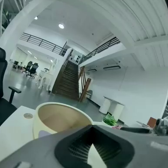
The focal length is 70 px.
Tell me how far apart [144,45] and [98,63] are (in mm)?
2765

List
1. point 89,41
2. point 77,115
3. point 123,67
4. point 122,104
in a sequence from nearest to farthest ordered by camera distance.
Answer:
point 77,115
point 122,104
point 123,67
point 89,41

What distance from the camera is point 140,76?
6.704 ft

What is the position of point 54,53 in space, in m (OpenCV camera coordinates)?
(-2.282, -2.333, 4.745)

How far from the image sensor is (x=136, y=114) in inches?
65.61

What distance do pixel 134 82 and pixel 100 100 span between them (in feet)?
6.374

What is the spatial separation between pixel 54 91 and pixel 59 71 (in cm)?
85.1

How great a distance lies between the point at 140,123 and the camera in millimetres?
1199

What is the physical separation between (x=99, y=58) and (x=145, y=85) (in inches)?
86.52

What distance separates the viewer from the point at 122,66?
2883 millimetres

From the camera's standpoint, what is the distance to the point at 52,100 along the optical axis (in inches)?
78.02

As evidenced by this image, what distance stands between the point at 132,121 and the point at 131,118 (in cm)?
11.9

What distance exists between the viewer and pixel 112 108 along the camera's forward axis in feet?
8.081

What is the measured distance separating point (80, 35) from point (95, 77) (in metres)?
3.686

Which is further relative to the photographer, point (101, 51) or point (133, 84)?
point (101, 51)

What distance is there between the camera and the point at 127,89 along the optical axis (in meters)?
2.317

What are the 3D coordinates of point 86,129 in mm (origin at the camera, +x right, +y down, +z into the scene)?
(2, 65, 81)

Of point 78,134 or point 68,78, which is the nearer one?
point 78,134

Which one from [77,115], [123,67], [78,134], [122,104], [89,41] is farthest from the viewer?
[89,41]

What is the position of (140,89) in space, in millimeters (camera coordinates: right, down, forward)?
(2036, 158, 1885)

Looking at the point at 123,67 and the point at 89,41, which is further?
the point at 89,41

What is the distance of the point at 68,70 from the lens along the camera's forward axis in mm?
4337

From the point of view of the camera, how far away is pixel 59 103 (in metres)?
0.249
